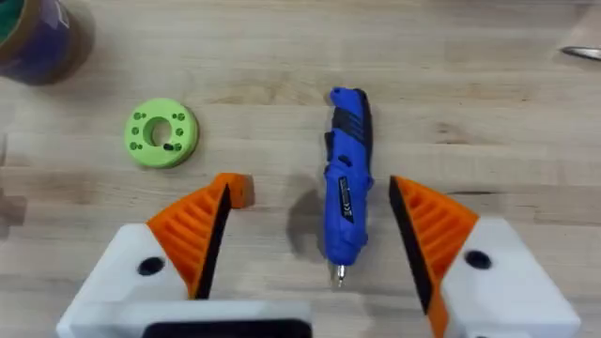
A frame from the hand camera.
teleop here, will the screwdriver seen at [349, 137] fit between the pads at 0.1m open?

Yes.

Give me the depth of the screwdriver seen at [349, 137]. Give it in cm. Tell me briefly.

The screwdriver seen at [349, 137] sits 38.6cm from the camera.

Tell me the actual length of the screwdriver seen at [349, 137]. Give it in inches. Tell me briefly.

The span of the screwdriver seen at [349, 137] along its longest direction is 7.8in.

